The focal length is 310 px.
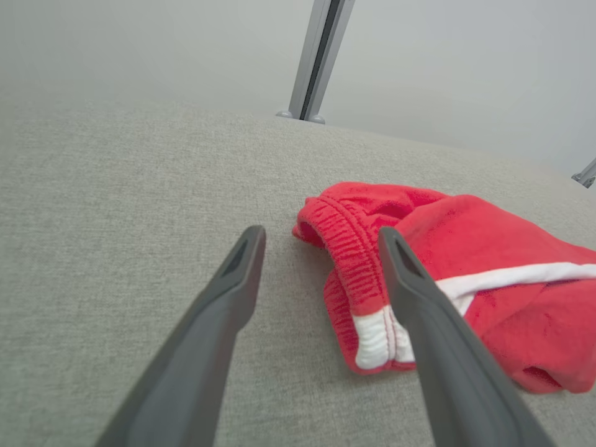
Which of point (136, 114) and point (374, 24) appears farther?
point (374, 24)

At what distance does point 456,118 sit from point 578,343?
71.9 centimetres

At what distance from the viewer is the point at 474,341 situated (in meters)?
0.06

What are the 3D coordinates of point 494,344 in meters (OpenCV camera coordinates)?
(0.099, 0.062, 0.144)

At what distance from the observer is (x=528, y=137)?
806 millimetres

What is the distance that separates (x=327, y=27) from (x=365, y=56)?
0.09m

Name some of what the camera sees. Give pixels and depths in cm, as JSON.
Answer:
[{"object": "garment", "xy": [346, 248], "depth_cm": 12.6}]

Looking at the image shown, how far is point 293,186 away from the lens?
0.25 m

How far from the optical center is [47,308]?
5.76 inches

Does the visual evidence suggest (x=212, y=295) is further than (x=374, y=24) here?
No

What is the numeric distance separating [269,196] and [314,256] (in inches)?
2.45

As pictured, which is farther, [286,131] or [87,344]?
[286,131]

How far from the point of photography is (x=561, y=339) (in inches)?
5.57

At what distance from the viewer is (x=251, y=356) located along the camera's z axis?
0.490ft

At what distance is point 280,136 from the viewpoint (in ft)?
1.03

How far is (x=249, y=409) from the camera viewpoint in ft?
0.44

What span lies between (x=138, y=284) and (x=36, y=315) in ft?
0.14

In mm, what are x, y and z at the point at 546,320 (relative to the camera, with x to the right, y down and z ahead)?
(130, 52, 145)
